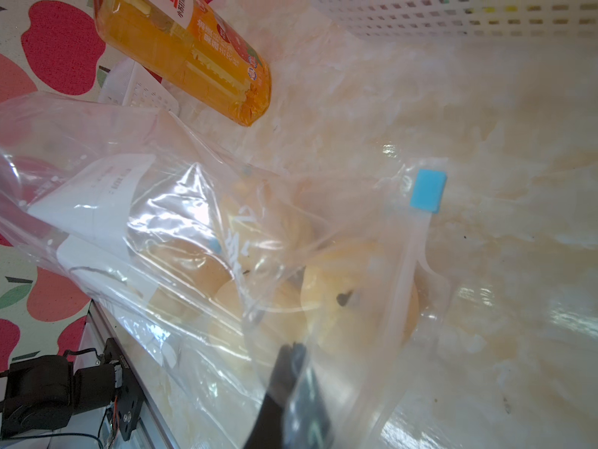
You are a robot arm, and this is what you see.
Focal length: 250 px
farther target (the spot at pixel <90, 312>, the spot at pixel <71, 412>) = The spot at pixel <90, 312>.
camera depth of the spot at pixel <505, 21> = 16.7 cm.
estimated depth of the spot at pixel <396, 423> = 18.1 cm.
